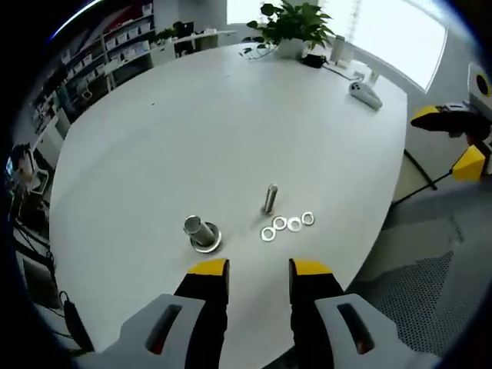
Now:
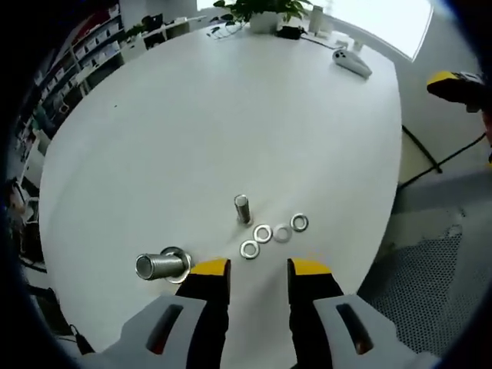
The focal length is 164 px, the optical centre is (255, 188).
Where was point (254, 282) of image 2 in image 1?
[268, 261]
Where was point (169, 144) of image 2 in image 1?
[207, 145]
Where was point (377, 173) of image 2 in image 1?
[374, 190]
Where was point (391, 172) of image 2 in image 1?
[388, 191]
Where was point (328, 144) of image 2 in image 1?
[336, 163]
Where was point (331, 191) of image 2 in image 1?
[335, 198]
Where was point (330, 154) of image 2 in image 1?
[336, 171]
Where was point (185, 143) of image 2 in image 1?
[221, 146]
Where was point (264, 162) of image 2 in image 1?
[285, 170]
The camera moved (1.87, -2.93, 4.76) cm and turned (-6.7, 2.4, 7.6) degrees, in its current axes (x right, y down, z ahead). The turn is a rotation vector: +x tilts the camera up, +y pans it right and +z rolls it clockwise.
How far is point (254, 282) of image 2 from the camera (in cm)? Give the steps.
Same point in image 1: (268, 261)
Lens distortion: too large to triangulate
Depth: about 14.1 cm
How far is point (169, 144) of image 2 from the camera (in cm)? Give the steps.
Same point in image 1: (207, 145)
Lens distortion: too large to triangulate
Depth: about 20.7 cm
